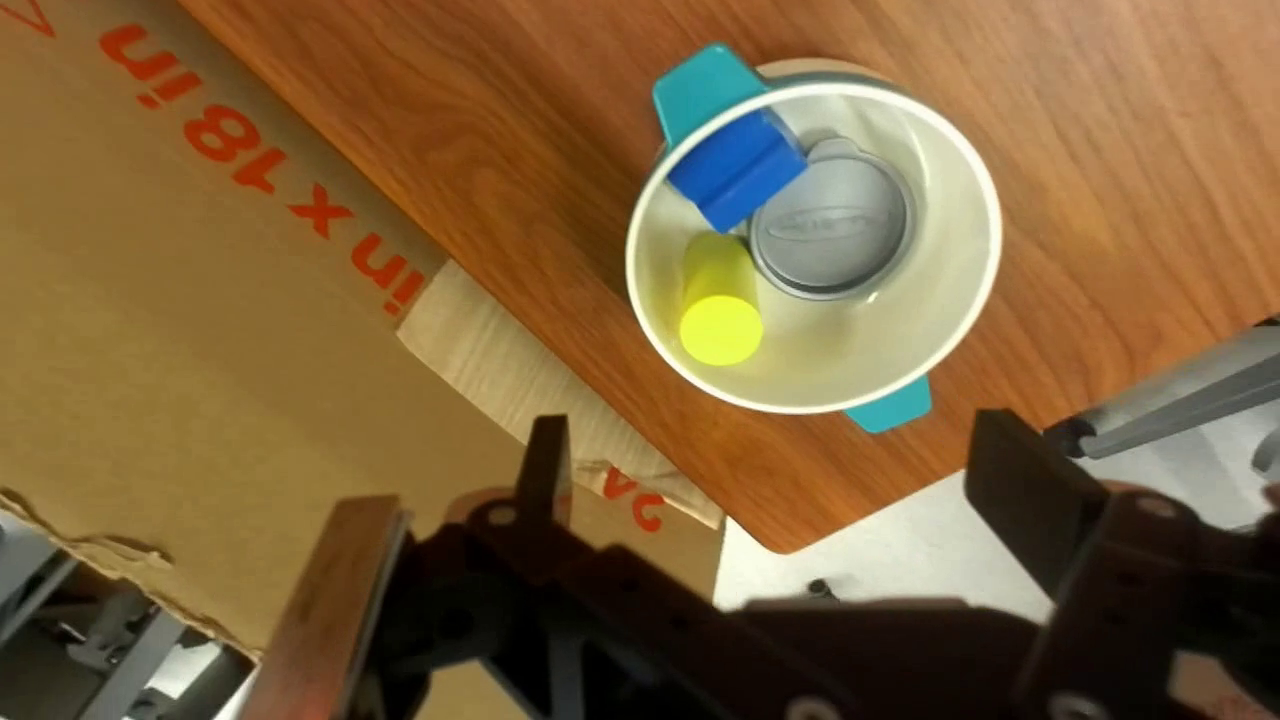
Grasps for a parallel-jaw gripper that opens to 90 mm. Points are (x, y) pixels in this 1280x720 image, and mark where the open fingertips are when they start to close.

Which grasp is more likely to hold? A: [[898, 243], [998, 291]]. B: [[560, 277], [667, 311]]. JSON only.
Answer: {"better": "A", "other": "finger_hits_object"}

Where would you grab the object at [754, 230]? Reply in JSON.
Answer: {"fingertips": [[675, 393], [718, 214]]}

